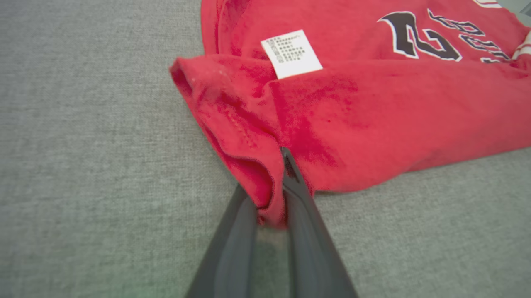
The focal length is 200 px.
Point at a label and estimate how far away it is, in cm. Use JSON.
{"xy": [288, 49], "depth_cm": 11.0}
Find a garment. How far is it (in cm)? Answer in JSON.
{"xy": [413, 102], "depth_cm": 10.7}
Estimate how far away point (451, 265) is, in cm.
8.7
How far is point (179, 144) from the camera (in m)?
0.092
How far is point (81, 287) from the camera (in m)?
0.065
